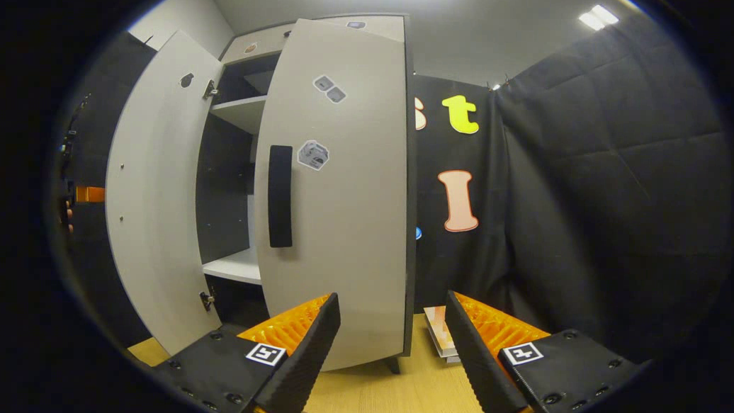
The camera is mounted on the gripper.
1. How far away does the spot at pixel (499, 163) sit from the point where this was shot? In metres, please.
about 0.960 m
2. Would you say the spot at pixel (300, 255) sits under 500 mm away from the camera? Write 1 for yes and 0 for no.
1
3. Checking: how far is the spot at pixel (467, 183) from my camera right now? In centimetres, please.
about 94.2 cm
